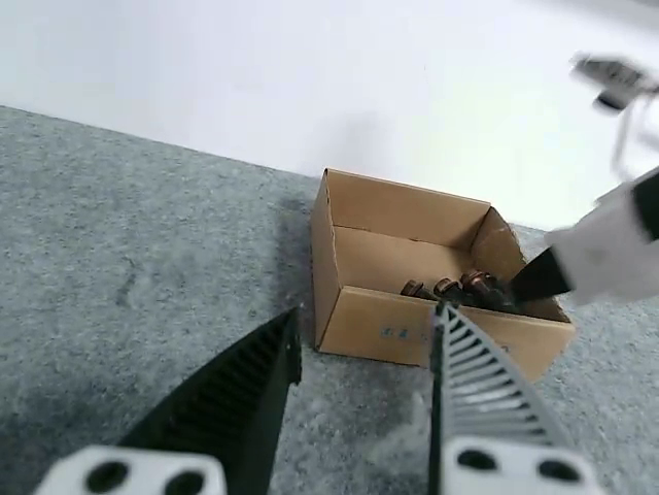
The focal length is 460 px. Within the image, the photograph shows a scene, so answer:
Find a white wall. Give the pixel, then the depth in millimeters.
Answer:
[310,72], 411 millimeters

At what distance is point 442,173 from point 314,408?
11.66 inches

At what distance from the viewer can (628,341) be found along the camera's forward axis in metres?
0.374

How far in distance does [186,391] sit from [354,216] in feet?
1.011

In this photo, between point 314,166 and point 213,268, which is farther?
point 314,166

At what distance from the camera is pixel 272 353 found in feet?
0.366

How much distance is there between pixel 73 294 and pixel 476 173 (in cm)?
36.8

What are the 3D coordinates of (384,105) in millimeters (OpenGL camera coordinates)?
(50, 129, -428)

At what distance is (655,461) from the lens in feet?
0.910

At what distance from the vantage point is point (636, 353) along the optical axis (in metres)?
0.364

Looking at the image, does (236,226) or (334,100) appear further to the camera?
(334,100)

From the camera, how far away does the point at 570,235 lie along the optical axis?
20.9cm

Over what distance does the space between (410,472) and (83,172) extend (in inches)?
12.64

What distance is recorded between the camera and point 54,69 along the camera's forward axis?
0.409m

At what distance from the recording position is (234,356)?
0.348ft

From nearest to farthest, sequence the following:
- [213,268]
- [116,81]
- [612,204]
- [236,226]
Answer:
[612,204]
[213,268]
[236,226]
[116,81]

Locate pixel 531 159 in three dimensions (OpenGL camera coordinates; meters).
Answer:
(0.197, 0.085, -0.458)

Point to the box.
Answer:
[411, 325]

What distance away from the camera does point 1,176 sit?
0.340 meters
